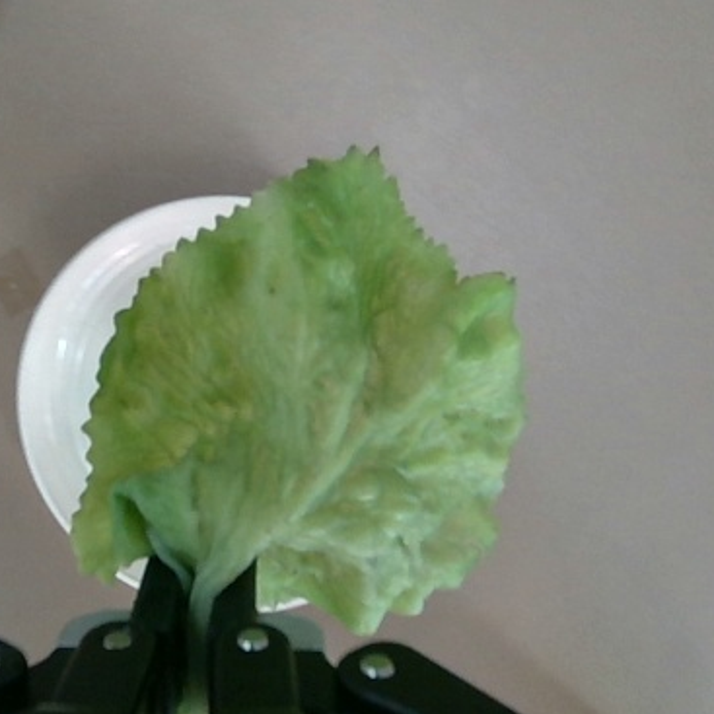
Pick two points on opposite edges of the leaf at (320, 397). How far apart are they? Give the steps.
Real size ≈ 8.9 cm
Edges: (107, 346), (513, 444)
Size in the image = √((513 − 107)² + (444 − 346)²) = 418 px
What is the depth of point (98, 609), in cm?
40.8
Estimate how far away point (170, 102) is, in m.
0.355
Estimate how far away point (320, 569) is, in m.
0.152
